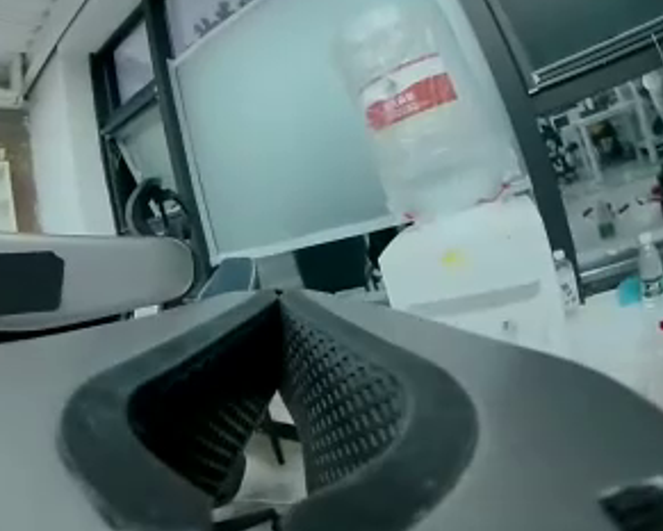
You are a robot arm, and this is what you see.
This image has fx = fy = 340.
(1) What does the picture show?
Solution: A tilted view past grey gripper jaws with dark textured pads shows a white water dispenser topped by a large clear bottle, with framed glass panels behind it and small bottles to the right.
(2) Find the depth of the dispenser seen at [477, 249]. Answer in a sentence.
Solution: It's 0.60 m away.
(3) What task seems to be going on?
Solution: No clear task can be made out, as the gripper doesn't appear to be holding anything.
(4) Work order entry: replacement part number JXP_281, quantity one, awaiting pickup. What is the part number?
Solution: The part number is JXP_281.
(5) Taking pixel [365, 368] as the reference, how far behind it is pixel [64, 14] in depth? Tell me briefly.
Solution: Close to 1.55 m.
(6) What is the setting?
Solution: It looks like an indoor office or workshop with large framed glass panels.
(7) Pixel [488, 208] vs pixel [600, 96], which is nearer the lens? Answer in a sentence.
Solution: That's pixel [488, 208].
